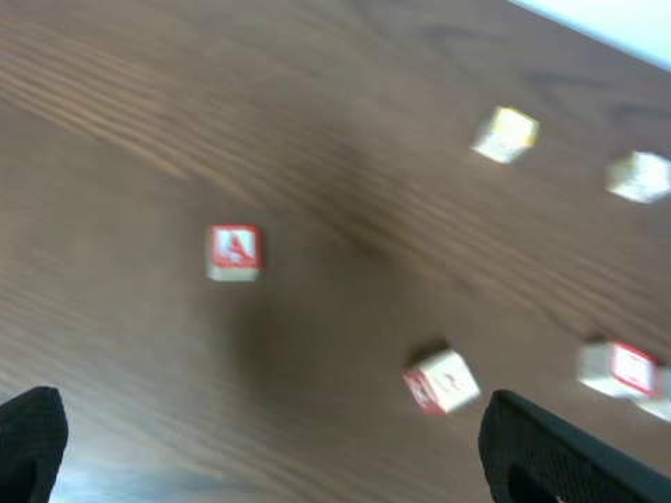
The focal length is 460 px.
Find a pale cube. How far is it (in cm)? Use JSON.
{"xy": [645, 175], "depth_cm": 39.3}
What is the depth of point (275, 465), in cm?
28.9
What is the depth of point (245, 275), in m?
0.308
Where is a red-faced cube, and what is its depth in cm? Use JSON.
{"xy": [233, 240], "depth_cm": 30.2}
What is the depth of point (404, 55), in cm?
42.5
